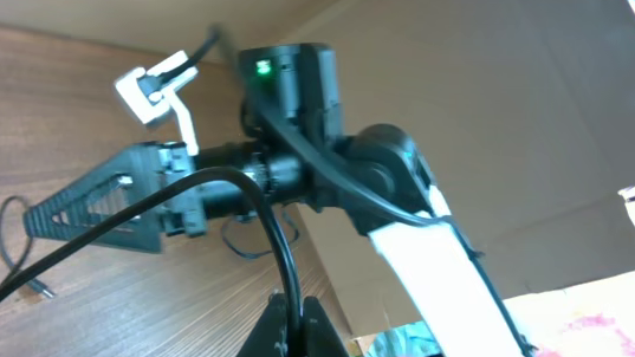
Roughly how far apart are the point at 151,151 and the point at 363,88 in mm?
735

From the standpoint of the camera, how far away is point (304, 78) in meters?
0.283

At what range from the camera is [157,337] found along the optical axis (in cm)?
53.9

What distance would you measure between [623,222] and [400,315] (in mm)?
513

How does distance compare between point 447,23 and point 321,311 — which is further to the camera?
point 447,23

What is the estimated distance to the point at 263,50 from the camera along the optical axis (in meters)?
0.272

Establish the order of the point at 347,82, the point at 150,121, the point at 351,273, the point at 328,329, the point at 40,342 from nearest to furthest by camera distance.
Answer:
the point at 328,329 → the point at 150,121 → the point at 40,342 → the point at 347,82 → the point at 351,273

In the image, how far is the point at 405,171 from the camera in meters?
0.268

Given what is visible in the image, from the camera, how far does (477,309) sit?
0.303 meters

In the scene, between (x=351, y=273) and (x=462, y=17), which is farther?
(x=351, y=273)

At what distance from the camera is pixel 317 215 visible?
100.5 cm

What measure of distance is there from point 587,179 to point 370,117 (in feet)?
1.492

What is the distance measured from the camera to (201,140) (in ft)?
2.601

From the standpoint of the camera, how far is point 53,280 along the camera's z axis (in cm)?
45.0

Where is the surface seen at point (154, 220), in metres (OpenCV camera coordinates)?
(-0.097, 0.025, 0.223)

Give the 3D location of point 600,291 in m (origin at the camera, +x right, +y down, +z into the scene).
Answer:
(1.578, 0.631, 2.205)

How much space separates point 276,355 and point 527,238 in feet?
2.968

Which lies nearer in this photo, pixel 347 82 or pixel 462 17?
pixel 462 17

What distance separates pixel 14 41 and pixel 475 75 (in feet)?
2.699

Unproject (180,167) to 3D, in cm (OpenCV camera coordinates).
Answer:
(-9.0, -0.7, 24.7)

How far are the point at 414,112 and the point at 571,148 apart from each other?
0.315m

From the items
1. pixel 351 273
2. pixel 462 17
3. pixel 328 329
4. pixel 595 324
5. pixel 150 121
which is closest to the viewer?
pixel 328 329

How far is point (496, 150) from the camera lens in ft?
2.727
